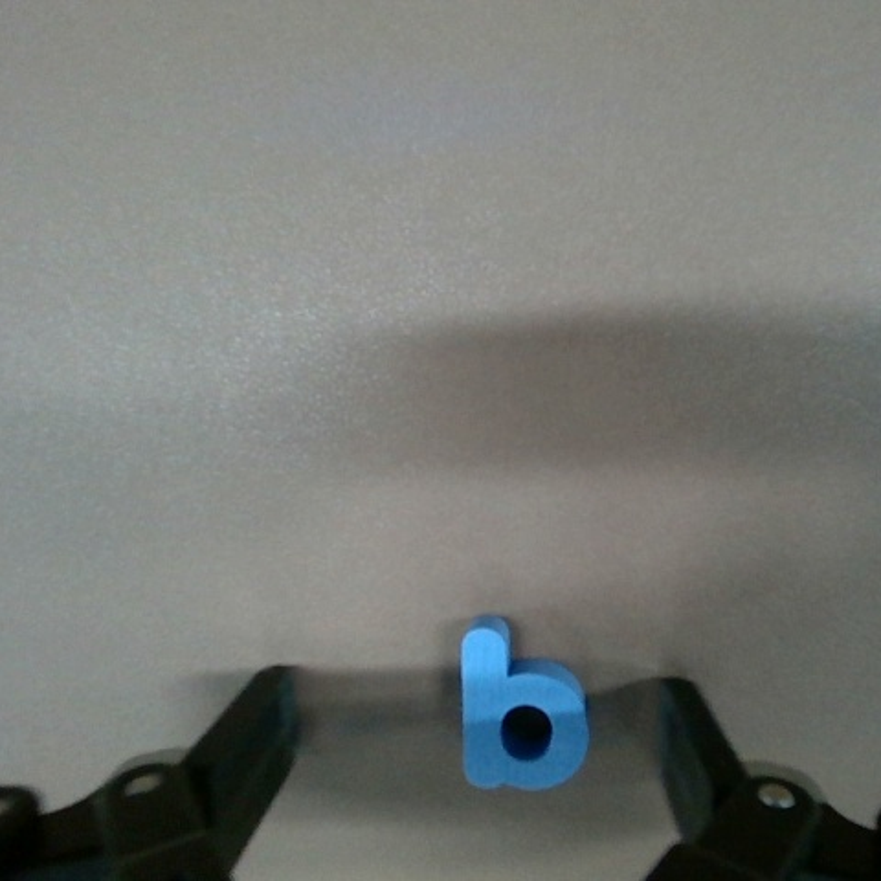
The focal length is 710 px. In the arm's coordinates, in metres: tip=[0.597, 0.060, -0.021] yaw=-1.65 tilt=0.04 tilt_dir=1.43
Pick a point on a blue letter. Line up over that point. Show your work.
Blue letter: at (524, 707)
Where the gripper would land: (475, 717)
Gap right in the image ≈ 0.012 m
Gap up in the image ≈ 0.009 m
Image right, in the arm's axes = (cos(yaw), sin(yaw)) = (cos(-1.65), sin(-1.65)) = (-0.079, -0.997)
Image up, in the arm's axes = (-sin(yaw), cos(yaw)) = (0.997, -0.079)
Move = gap right × image right + gap up × image up = 0.012 × (-0.079, -0.997) + 0.009 × (0.997, -0.079) = (0.008, -0.013) m
Target = tip + move = (0.597, 0.060) + (0.008, -0.013) = (0.605, 0.047) m
Distance to move = √(0.008² + (-0.013)²) = 0.015 m
Lined up to begin with (within 0.02 m)? 0.015 < 0.02, so yes
